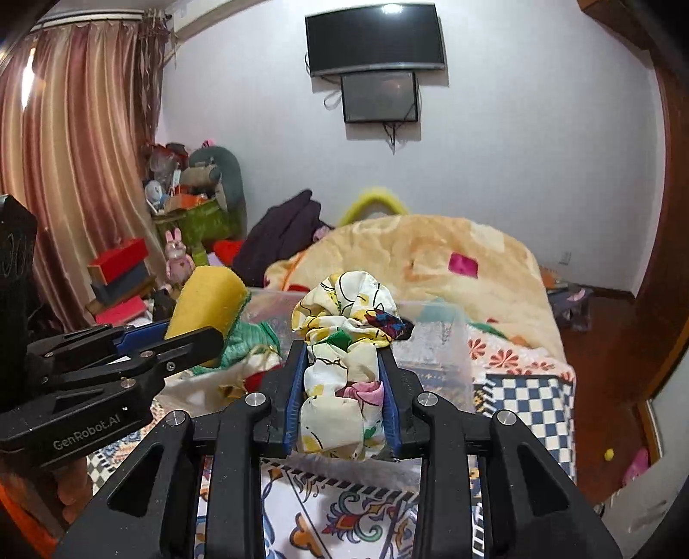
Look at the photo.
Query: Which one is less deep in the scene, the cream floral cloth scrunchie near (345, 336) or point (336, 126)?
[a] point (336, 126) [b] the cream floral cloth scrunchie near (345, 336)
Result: b
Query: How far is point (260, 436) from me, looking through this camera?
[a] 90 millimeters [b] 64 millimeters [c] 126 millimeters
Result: b
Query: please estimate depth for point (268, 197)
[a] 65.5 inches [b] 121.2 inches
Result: a
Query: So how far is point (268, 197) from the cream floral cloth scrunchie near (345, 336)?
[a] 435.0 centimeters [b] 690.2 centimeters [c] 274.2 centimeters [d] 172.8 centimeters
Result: d
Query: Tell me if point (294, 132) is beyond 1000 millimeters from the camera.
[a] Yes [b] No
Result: a
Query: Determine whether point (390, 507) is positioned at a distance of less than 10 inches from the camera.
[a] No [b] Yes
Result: b
